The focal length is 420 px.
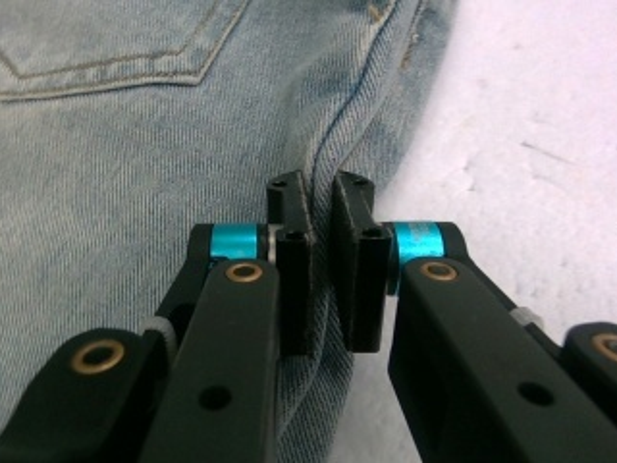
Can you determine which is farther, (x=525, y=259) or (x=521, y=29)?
(x=521, y=29)

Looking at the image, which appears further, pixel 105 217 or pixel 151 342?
pixel 105 217

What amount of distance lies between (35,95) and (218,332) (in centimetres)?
12.5

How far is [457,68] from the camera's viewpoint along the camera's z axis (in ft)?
0.486

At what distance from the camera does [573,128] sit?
0.135 m

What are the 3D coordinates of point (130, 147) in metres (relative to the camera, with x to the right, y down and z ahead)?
(-0.055, -0.026, 0.126)

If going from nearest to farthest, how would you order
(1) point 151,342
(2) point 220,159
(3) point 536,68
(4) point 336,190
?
(1) point 151,342 → (4) point 336,190 → (2) point 220,159 → (3) point 536,68

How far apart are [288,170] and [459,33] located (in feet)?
0.298

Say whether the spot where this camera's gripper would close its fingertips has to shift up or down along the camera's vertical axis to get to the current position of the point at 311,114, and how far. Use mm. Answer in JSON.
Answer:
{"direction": "up", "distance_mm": 41}

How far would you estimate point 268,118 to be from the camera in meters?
0.128

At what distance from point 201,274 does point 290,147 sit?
52mm

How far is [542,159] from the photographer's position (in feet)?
0.428

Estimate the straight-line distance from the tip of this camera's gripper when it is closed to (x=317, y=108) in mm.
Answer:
43

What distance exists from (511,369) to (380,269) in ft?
0.101

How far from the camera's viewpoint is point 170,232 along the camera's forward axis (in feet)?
0.371

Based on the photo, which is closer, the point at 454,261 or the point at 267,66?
the point at 454,261

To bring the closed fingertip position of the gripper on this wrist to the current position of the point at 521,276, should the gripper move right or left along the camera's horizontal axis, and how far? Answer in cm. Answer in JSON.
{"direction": "right", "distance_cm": 5.5}

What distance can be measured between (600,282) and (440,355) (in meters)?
0.076

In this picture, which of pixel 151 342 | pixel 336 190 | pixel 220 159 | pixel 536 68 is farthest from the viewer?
pixel 536 68

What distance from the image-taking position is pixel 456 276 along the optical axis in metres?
0.075

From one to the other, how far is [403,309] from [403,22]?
0.095 metres

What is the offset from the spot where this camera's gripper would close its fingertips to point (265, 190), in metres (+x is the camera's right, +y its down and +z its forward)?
(-0.014, -0.020, 0.006)

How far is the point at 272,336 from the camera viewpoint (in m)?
0.061

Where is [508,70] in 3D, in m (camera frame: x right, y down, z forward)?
(0.068, -0.055, 0.147)

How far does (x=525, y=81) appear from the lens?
14.4 centimetres

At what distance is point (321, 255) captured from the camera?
10.0 centimetres

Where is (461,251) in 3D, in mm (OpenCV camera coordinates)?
(30, 4, 85)
